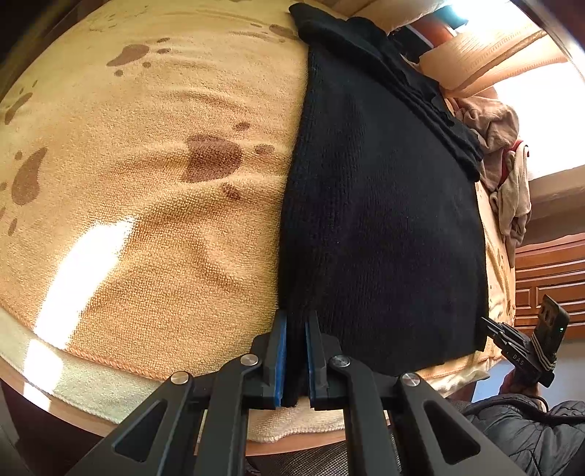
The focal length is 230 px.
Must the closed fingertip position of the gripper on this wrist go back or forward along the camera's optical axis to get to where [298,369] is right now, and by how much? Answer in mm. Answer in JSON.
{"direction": "back", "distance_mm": 27}

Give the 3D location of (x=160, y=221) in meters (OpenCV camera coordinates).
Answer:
(-0.073, -0.019, 0.106)

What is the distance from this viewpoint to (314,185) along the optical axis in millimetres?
142

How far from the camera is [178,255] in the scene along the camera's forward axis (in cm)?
10.9

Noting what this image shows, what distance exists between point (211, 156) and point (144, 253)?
7.3 cm

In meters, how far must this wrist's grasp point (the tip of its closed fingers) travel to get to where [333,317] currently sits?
0.024

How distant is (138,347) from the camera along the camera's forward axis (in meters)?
0.090

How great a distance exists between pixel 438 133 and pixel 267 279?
1.019 feet

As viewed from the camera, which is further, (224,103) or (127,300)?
(224,103)

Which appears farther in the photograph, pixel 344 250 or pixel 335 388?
pixel 344 250

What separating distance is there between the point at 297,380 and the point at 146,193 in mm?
131

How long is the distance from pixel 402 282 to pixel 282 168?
0.407 ft

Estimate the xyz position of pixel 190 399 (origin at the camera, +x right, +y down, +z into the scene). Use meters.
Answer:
(-0.036, 0.050, 0.061)

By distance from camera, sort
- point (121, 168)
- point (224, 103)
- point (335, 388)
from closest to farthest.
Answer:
point (335, 388) → point (121, 168) → point (224, 103)

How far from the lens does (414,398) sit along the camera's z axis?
0.054 m

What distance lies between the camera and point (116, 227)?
0.094 meters

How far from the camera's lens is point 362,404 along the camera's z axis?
0.055 metres

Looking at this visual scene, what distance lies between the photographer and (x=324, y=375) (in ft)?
0.236

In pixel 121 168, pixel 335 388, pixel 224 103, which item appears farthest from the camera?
pixel 224 103

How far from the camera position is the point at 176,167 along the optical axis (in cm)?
11.5

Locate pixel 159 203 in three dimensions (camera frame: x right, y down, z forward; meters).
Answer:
(-0.075, -0.029, 0.106)

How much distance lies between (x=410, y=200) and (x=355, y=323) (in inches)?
4.81

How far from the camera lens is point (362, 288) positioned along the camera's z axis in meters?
0.145

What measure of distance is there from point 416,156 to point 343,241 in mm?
153

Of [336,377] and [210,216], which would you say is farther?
[210,216]

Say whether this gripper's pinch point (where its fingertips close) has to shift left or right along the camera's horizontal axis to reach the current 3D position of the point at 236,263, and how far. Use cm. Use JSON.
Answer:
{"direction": "left", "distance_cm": 3.2}

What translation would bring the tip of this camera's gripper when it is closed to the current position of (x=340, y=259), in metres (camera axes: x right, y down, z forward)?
(0.030, -0.032, 0.011)
